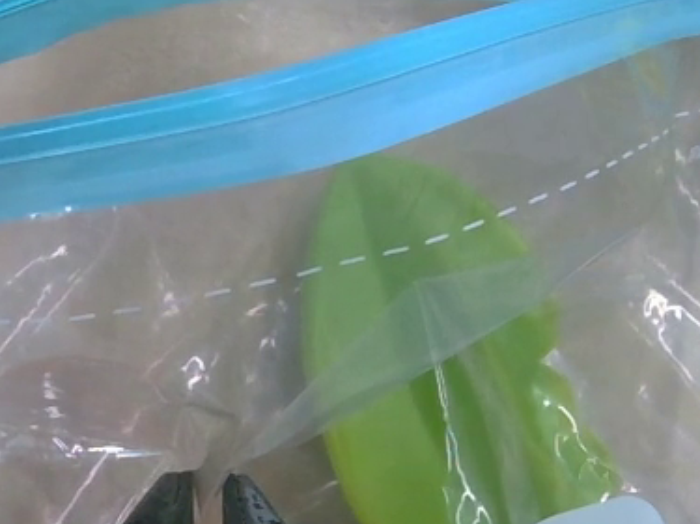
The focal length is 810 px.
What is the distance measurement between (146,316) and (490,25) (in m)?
0.12

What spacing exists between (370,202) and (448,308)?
27 millimetres

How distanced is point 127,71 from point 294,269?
2.51 inches

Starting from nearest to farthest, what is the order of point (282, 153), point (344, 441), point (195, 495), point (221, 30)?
1. point (282, 153)
2. point (195, 495)
3. point (344, 441)
4. point (221, 30)

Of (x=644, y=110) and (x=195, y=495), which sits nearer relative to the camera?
(x=195, y=495)

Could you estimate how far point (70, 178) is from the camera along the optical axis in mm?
89

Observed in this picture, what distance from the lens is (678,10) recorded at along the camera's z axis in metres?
0.15

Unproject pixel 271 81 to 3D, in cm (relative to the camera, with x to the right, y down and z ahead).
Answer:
(-0.9, -2.0, 9.1)

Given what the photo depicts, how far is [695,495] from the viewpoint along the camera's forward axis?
0.23 m

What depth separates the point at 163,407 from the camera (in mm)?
193

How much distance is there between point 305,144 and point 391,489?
93 mm

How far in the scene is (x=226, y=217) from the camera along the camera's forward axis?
198mm

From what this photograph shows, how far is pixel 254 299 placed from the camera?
0.654 feet

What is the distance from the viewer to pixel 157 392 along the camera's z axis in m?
0.19

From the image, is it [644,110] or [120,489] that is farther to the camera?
[644,110]

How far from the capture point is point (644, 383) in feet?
0.76

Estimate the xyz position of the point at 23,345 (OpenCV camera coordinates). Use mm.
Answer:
(-78, 20, 183)

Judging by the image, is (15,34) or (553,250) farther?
(553,250)

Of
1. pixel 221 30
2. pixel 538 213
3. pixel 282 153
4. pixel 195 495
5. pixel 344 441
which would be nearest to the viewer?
pixel 282 153

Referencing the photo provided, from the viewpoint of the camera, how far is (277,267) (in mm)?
201

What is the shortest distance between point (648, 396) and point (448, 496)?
9.0 centimetres

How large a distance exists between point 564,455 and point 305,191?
8.5cm

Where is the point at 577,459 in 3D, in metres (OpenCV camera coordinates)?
(0.044, 0.039, 0.167)
